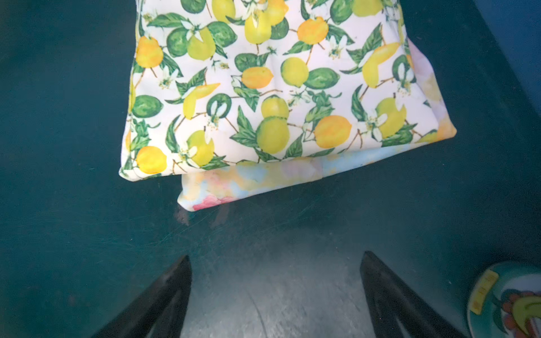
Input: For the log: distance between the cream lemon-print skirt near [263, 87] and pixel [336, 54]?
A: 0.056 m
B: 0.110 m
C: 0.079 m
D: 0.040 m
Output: A
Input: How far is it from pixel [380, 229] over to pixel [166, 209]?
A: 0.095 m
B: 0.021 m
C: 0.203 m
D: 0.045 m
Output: C
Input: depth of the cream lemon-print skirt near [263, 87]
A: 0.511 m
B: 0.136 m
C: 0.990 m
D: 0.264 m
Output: B
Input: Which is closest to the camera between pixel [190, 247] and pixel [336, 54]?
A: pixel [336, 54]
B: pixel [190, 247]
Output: A
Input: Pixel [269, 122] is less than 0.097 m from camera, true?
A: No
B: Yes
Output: A
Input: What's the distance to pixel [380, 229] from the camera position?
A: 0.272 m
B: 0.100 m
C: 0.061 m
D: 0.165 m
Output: D
